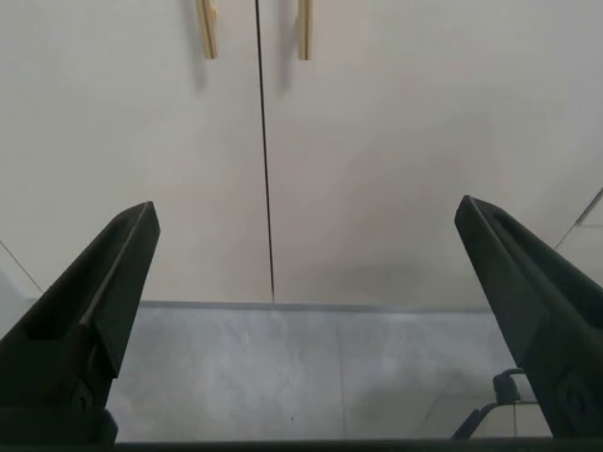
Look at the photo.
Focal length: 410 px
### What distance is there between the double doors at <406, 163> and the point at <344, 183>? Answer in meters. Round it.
approx 0.07 m

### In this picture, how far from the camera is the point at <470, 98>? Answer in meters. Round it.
0.39 m.

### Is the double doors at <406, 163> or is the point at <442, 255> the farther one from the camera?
The point at <442, 255> is the farther one.

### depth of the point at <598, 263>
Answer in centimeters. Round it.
60 cm, roughly.

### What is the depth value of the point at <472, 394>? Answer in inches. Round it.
Somewhere near 28 in.

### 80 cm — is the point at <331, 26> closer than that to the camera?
Yes.

